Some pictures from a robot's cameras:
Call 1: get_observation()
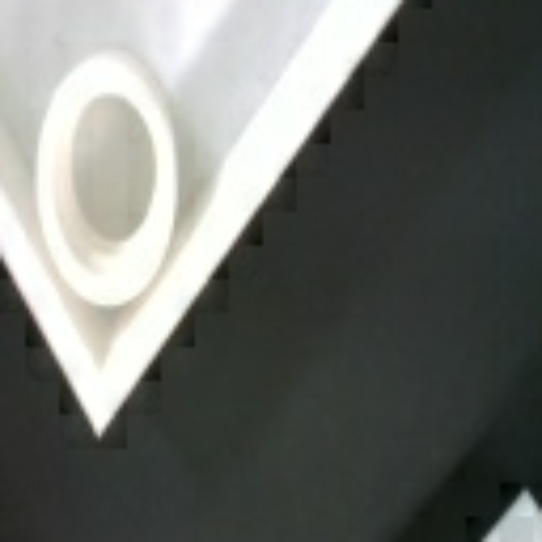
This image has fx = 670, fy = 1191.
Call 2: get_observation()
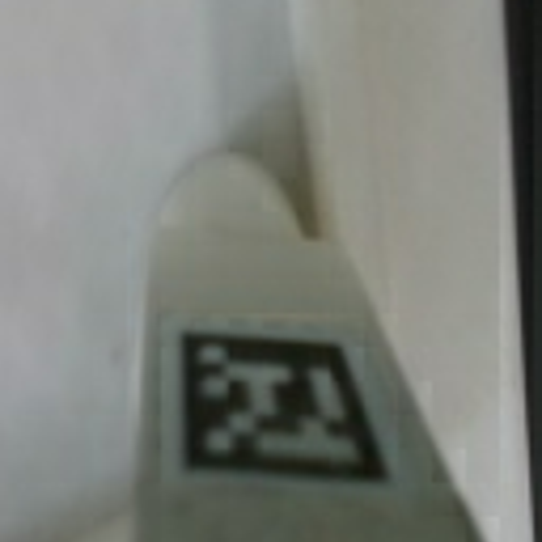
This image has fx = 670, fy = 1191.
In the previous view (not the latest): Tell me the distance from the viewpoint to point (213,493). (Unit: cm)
20

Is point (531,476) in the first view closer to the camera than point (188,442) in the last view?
no

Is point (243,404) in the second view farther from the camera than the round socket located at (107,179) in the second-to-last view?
no

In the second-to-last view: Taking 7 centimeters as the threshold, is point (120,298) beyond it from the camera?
yes

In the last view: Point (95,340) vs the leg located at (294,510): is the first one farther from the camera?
yes

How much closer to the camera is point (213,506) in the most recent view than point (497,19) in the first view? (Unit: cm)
13

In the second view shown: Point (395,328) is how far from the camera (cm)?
11

